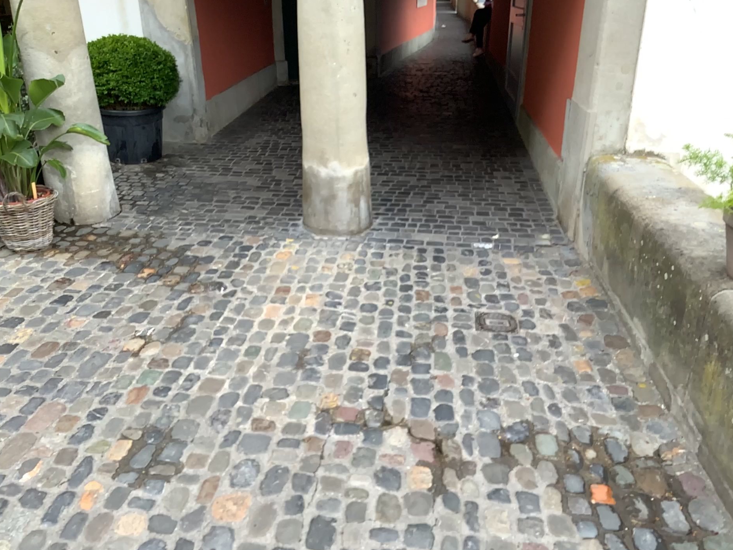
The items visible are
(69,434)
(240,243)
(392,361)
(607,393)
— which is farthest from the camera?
(240,243)

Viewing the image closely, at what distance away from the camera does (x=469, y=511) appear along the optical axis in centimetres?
199

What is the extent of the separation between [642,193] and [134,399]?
2406 millimetres

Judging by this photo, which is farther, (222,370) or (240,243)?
(240,243)

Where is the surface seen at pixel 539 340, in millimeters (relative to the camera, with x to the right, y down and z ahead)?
(796, 302, 2904)

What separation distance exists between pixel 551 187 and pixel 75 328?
10.3 feet

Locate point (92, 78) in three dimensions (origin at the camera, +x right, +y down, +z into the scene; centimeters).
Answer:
(-177, -127, 405)

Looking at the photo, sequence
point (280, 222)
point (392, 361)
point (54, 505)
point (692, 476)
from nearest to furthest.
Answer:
point (54, 505)
point (692, 476)
point (392, 361)
point (280, 222)

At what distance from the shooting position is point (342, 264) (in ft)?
11.8

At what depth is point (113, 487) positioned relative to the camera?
2036 millimetres

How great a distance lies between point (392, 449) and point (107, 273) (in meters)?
2.06

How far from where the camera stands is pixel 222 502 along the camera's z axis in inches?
78.2

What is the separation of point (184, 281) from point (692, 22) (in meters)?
2.98

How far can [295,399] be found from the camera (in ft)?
8.16

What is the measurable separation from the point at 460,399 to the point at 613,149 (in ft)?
6.16

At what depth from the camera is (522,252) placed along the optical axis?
376 cm

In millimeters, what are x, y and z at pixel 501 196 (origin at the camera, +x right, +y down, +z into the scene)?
(976, -567, 4564)

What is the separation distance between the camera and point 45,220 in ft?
12.0

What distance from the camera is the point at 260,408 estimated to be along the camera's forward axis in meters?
2.43

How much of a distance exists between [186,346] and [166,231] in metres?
1.43

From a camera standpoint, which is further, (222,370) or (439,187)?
(439,187)

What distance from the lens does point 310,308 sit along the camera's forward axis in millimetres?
3150

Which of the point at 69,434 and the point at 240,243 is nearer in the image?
the point at 69,434
